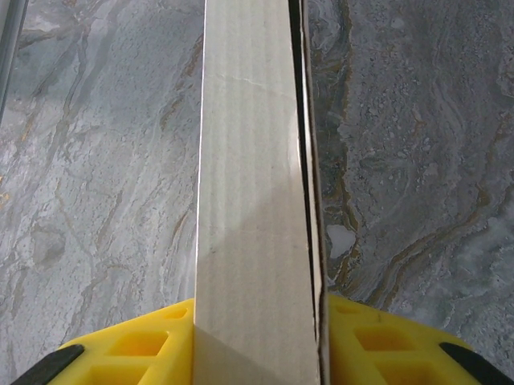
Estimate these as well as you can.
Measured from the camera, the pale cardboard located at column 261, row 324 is 6.6 cm away.
